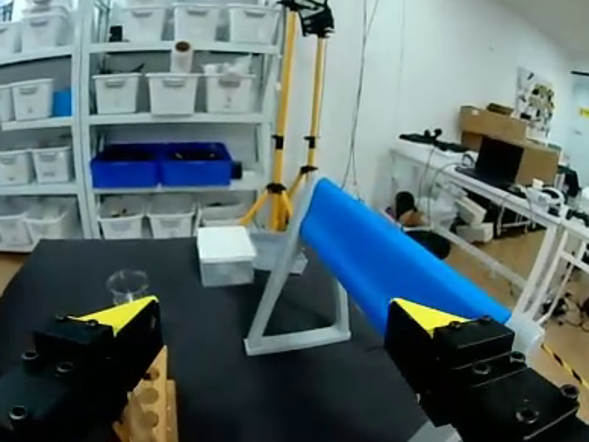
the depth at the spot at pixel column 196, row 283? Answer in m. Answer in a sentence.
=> The depth is 0.59 m.
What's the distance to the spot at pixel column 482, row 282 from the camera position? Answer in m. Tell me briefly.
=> Depth: 2.05 m.
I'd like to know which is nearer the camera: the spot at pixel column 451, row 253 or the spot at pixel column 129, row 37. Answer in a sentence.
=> The spot at pixel column 129, row 37 is closer to the camera.
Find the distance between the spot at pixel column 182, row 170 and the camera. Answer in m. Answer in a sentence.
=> The camera is 1.73 m from the spot at pixel column 182, row 170.
